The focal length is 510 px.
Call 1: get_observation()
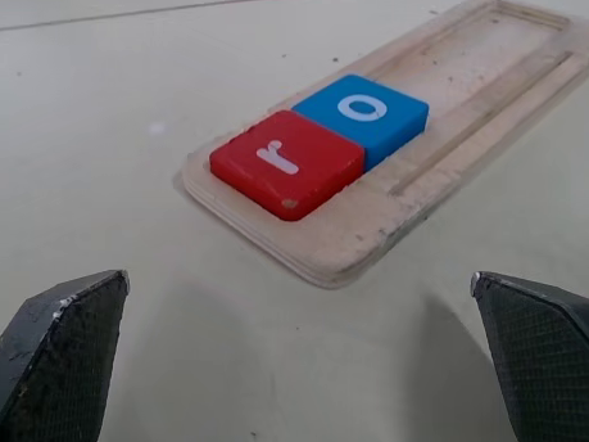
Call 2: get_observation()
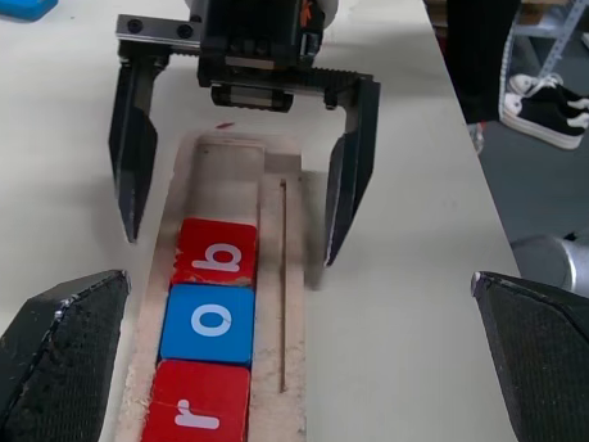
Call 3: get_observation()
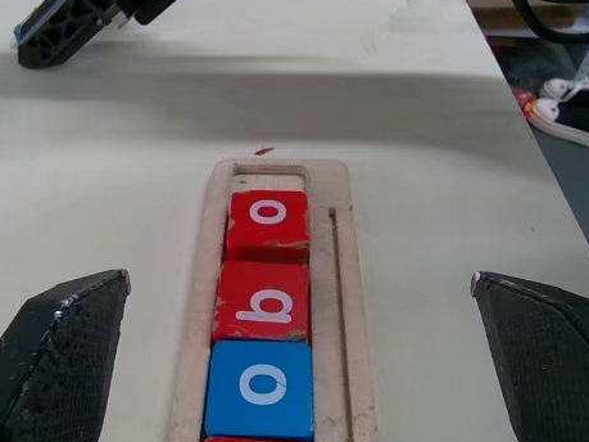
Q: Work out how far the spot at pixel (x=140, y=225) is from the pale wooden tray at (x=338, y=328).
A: About 93 mm.
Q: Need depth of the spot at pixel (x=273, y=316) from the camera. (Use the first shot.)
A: That's 115 mm.
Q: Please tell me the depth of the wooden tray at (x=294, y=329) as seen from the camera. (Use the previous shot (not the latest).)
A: 184 mm, roughly.
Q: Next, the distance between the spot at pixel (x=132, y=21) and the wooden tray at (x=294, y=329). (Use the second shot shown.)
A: Around 129 mm, point to point.
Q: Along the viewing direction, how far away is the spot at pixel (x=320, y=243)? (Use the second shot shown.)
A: 221 mm or so.
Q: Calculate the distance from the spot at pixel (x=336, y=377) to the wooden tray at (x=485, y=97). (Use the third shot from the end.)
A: Approximately 116 mm.
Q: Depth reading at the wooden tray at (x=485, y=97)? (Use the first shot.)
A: Around 176 mm.
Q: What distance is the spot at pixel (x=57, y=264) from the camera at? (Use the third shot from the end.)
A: Roughly 125 mm from the viewpoint.
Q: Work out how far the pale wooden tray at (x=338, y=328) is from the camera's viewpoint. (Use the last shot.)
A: Its depth is about 171 mm.
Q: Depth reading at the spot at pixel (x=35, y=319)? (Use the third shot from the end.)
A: Around 69 mm.
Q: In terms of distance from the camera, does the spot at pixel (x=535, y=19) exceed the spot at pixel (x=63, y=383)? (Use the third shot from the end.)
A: Yes.
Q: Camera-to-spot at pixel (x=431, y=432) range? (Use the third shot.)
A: Its depth is about 151 mm.
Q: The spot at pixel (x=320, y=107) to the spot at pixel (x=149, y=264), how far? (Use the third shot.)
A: They're about 134 mm apart.
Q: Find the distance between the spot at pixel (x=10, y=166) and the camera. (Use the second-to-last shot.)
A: Approximately 230 mm.
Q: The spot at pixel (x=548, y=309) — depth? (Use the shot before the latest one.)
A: Looks like 80 mm.
